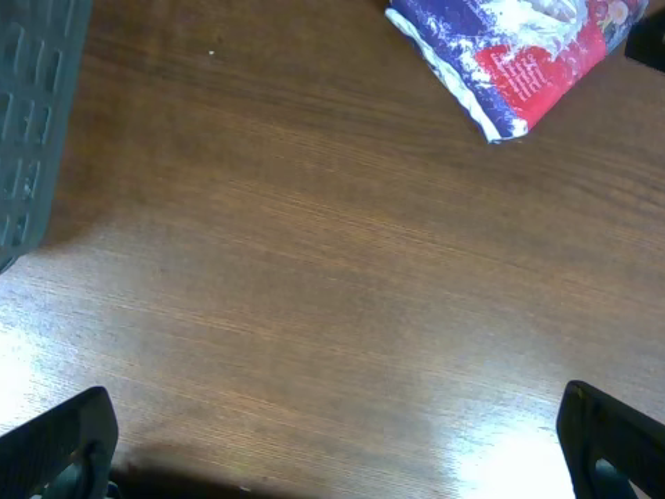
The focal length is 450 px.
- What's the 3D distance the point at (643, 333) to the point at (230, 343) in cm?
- 34.2cm.
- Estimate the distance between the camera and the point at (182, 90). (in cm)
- 34.6cm.
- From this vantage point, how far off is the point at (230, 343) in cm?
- 36.6cm.
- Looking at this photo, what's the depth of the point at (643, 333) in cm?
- 36.7cm.
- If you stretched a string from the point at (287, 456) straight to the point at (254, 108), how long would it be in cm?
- 28.4cm.
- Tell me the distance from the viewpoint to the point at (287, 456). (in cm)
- 37.6cm.
